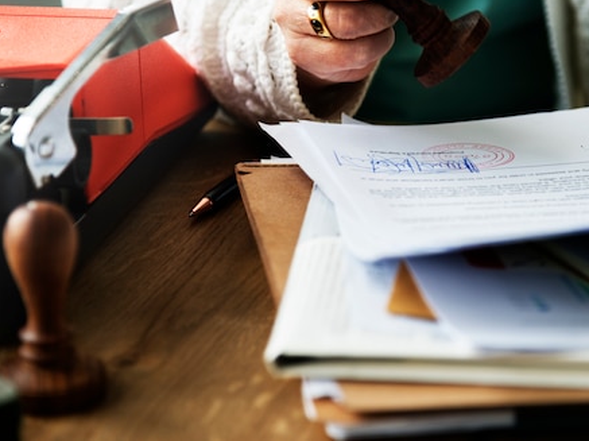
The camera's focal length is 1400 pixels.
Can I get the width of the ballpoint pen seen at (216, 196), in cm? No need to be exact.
approximately 1 cm
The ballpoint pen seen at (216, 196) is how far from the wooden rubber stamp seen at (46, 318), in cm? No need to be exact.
approximately 22 cm
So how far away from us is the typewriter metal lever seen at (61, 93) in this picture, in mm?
approximately 655 mm
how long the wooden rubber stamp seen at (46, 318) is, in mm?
approximately 88 mm
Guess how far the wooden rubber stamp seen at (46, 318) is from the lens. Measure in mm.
approximately 577 mm
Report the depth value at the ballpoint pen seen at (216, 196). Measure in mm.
approximately 786 mm
